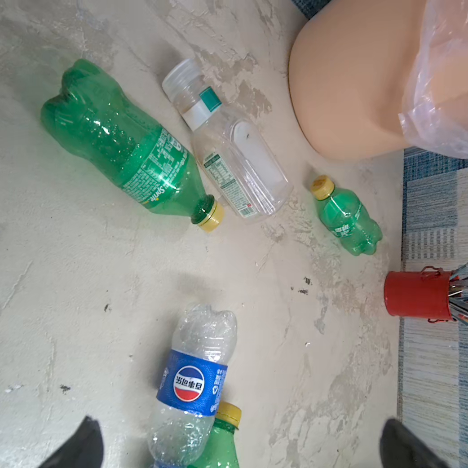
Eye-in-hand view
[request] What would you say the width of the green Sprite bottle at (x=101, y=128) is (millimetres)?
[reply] 56 millimetres
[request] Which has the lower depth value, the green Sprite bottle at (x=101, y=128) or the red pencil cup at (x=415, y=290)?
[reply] the green Sprite bottle
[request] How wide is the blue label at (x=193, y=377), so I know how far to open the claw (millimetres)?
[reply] 53 millimetres
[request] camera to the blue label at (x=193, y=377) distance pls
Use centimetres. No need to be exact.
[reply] 26 centimetres
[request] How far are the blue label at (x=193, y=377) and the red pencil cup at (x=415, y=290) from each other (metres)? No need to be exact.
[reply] 0.51 metres
